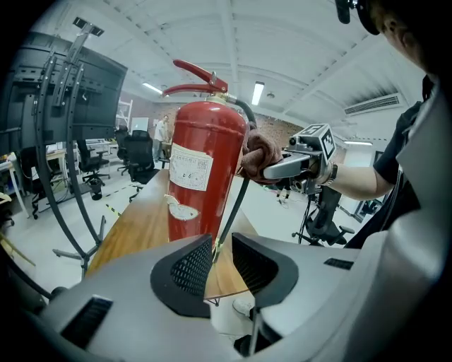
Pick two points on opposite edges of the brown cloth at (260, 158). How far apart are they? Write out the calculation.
Physical span ≈ 8.5 cm
Edges: (257, 182), (264, 136)
Apparent span = sqrt((264 - 257)^2 + (182 - 136)^2) = 47 px
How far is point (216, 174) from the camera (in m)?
0.16
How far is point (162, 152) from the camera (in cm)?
393.8
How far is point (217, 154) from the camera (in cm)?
14.6
